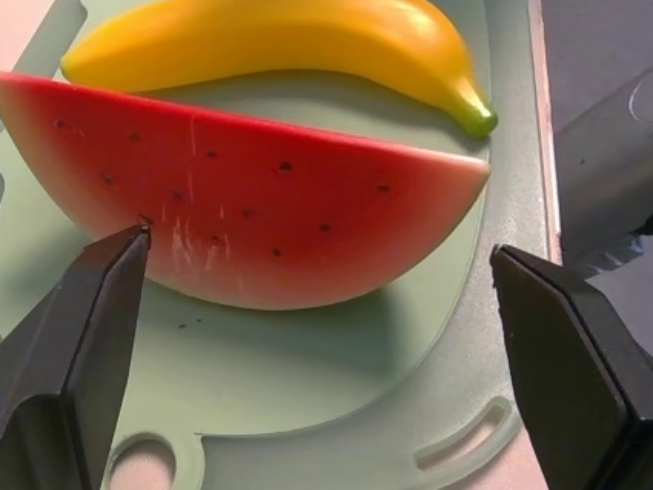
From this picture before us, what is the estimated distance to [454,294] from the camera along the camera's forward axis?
186mm

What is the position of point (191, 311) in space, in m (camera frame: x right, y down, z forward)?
(-0.043, 0.021, 0.189)

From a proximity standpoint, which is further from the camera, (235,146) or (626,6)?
(626,6)

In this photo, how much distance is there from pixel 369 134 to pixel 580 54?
44.88 inches

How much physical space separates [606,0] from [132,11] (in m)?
1.309

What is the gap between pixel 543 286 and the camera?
108 mm

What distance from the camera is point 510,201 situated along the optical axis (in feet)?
0.670

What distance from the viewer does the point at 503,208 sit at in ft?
0.667

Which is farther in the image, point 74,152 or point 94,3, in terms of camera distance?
point 94,3

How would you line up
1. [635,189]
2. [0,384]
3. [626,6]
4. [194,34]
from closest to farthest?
1. [0,384]
2. [194,34]
3. [635,189]
4. [626,6]

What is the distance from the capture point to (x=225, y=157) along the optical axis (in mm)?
147

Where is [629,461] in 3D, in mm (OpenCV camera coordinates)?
(40, 29, 86)

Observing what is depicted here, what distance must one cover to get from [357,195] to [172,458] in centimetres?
8.9

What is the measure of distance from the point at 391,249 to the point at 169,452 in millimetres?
83

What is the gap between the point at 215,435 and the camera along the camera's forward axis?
0.548ft

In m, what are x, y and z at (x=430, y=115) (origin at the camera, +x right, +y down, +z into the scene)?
(0.038, -0.048, 0.229)

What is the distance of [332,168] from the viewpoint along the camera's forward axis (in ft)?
0.465

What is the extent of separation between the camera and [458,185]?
139 millimetres

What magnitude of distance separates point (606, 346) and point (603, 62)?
1.258 metres

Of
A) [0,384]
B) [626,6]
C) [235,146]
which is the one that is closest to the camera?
[0,384]

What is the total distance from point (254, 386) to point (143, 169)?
69 mm

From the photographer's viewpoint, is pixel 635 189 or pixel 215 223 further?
pixel 635 189

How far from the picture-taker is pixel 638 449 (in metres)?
0.084
